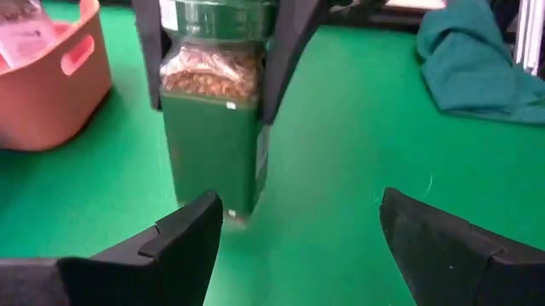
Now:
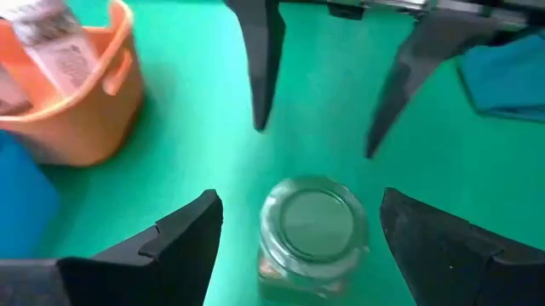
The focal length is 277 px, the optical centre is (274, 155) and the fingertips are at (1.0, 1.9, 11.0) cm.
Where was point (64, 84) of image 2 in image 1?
[16, 60]
